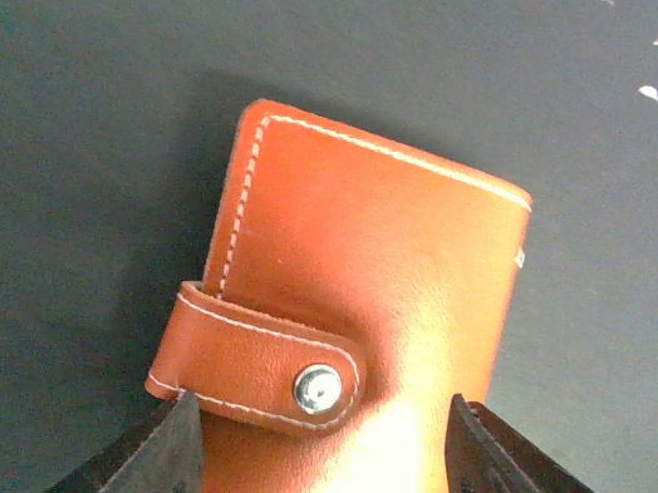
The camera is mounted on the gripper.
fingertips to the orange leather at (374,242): 38 millimetres.
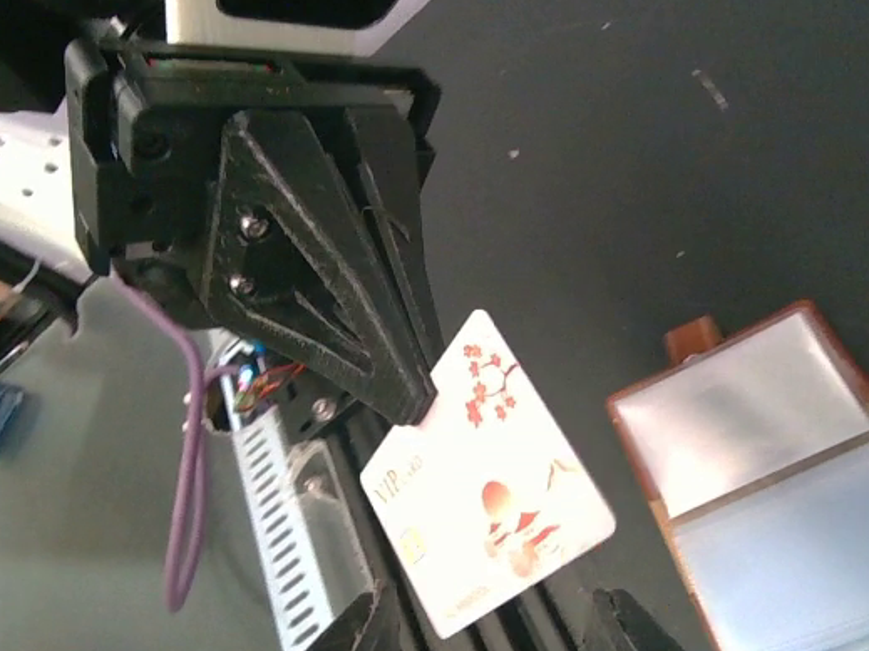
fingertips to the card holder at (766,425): 221 millimetres.
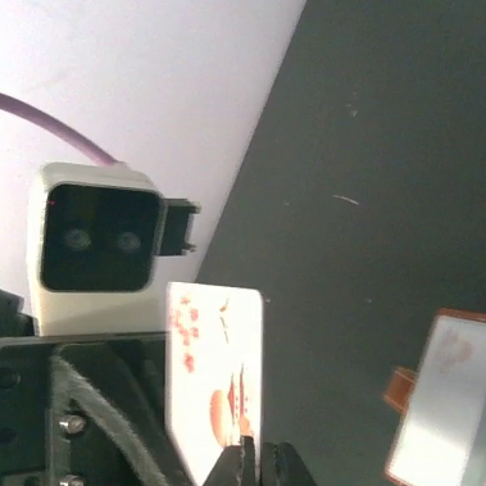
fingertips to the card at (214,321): 43 millimetres.
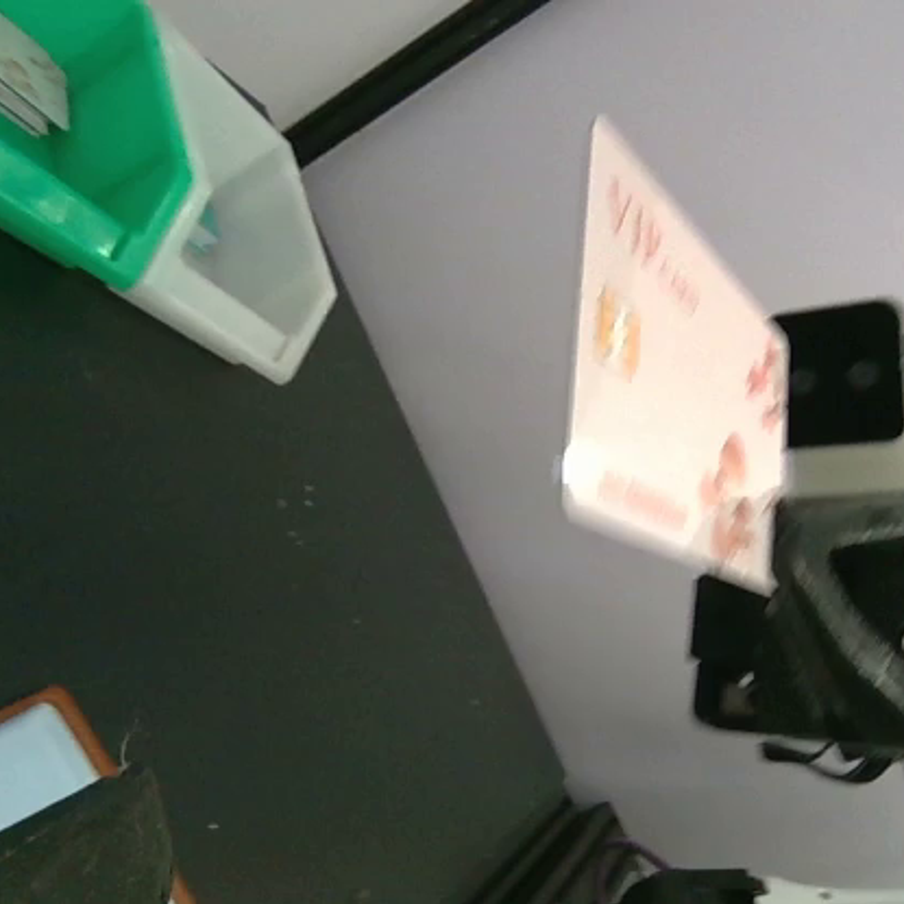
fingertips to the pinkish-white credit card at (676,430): 61 millimetres.
